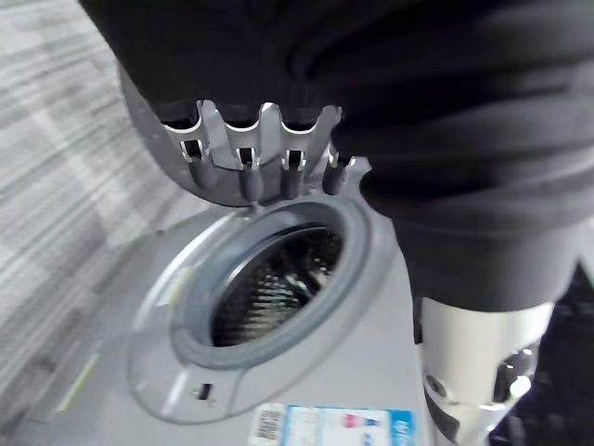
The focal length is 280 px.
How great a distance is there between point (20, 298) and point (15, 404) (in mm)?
177

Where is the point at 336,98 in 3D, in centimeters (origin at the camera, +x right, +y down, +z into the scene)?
(0.7, -2.9, 6.1)

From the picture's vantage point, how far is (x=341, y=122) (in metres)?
0.069

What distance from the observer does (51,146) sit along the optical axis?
607mm

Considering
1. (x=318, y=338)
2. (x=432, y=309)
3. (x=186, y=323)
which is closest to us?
(x=432, y=309)

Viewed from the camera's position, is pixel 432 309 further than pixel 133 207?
No

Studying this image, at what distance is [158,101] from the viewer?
3.15 inches

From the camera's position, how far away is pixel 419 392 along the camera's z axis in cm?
22.3

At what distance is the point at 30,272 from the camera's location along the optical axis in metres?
0.527

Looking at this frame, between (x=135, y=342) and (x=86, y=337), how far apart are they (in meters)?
0.159

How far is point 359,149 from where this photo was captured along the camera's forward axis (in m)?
0.067

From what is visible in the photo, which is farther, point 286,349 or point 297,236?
point 297,236

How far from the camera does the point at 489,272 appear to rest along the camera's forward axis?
7.0cm

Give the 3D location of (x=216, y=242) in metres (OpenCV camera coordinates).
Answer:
(-0.195, 0.024, 0.628)

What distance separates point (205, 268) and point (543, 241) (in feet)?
1.928

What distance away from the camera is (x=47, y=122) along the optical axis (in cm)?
61.1

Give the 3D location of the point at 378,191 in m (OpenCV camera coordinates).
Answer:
(0.020, -0.011, 0.074)

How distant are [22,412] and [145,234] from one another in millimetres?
414

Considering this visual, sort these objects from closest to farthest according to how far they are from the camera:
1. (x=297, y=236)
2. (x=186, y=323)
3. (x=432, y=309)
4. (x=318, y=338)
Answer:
1. (x=432, y=309)
2. (x=318, y=338)
3. (x=186, y=323)
4. (x=297, y=236)

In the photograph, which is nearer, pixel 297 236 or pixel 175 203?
pixel 297 236

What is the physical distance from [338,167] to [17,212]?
0.676m

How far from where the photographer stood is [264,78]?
0.064m

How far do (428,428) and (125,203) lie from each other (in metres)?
0.783
